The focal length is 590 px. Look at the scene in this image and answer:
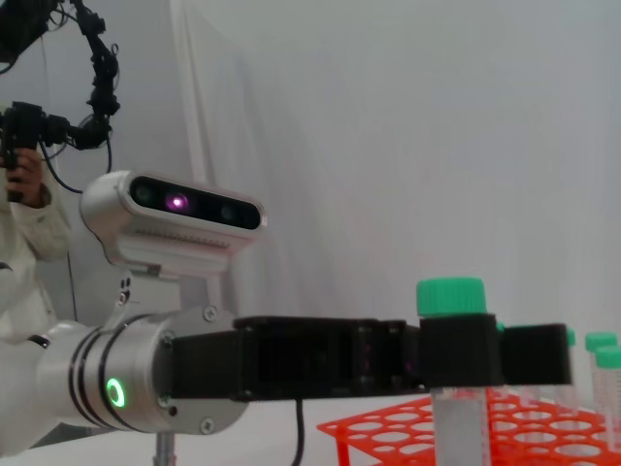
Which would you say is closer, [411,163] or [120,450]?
[120,450]

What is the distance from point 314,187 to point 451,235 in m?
0.39

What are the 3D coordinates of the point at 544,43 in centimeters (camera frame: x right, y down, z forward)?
(26.1, -22.0, 68.1)

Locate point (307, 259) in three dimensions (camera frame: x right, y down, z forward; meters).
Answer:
(-0.020, 0.052, 1.199)

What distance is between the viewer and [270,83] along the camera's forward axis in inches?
50.84

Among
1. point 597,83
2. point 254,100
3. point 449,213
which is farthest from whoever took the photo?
point 254,100

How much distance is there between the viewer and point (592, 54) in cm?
63.0

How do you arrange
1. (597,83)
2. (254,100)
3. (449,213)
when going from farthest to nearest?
(254,100) > (449,213) > (597,83)

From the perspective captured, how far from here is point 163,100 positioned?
5.695 feet

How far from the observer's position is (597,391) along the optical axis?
15.68 inches

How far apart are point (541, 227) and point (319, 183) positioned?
0.52 m

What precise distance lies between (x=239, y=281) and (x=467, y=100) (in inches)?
35.14

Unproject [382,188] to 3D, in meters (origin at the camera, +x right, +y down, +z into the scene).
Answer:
(0.108, -0.075, 0.965)

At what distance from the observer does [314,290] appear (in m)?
1.18

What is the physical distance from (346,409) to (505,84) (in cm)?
44.5

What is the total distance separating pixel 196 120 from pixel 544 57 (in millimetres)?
1168

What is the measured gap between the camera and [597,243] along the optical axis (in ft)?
2.10

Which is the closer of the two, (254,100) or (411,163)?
(411,163)

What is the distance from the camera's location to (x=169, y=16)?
1.73 m

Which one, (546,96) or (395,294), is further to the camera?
(395,294)

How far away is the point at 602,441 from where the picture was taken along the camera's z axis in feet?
1.29

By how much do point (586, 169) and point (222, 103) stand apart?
1.09 m

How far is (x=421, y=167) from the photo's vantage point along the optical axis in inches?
34.58
